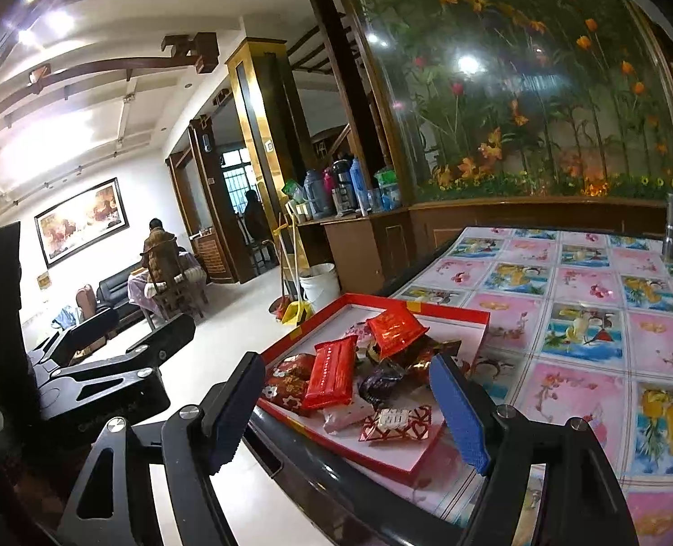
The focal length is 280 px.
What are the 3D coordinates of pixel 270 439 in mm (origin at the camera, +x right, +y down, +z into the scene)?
(-76, 185, 264)

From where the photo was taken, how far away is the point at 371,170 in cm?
173.6

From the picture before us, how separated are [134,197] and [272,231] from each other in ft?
11.195

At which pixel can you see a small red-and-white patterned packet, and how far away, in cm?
(395, 424), 22.3 cm

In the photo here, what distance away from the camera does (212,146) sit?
3.353 metres

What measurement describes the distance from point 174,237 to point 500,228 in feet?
10.067

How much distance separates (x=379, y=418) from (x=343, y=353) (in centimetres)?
9.5

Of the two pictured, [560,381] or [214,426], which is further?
[560,381]

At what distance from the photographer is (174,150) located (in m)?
3.880

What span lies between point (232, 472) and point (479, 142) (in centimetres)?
204.3

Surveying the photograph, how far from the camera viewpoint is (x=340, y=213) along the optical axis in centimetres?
182.8

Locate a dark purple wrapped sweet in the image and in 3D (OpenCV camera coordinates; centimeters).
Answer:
(379,381), at (4.5, 11.4, 27.3)

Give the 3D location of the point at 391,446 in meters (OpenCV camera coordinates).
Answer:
(0.051, 0.163, 0.220)

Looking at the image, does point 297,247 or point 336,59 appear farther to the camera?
point 297,247

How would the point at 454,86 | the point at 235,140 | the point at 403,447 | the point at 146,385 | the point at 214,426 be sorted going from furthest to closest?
the point at 235,140, the point at 454,86, the point at 403,447, the point at 146,385, the point at 214,426

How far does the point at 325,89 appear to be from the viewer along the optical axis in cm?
405.5

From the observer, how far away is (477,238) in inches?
27.60

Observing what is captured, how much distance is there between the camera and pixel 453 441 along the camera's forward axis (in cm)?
21.1

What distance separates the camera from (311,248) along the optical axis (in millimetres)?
2362
